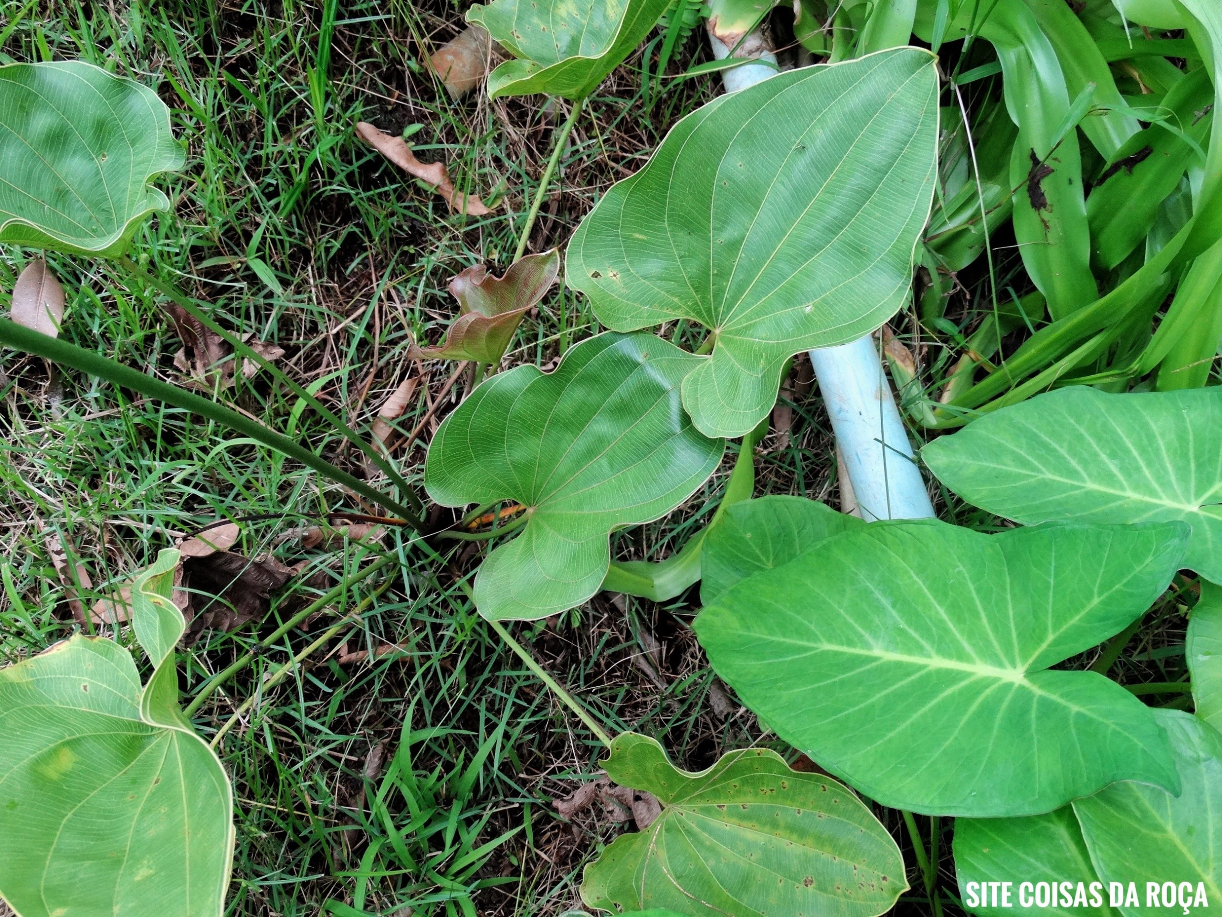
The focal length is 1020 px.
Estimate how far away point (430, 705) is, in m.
0.869
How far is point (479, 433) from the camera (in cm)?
69.0
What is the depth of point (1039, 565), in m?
0.625
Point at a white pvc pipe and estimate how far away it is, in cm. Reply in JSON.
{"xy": [854, 387], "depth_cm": 86.2}
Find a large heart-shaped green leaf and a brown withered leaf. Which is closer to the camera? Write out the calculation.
Large heart-shaped green leaf: pixel (952, 659), depth ≈ 62.8 cm
Brown withered leaf: pixel (494, 307), depth ≈ 75.5 cm
Depths: 62.8 < 75.5
Closer to the camera: large heart-shaped green leaf
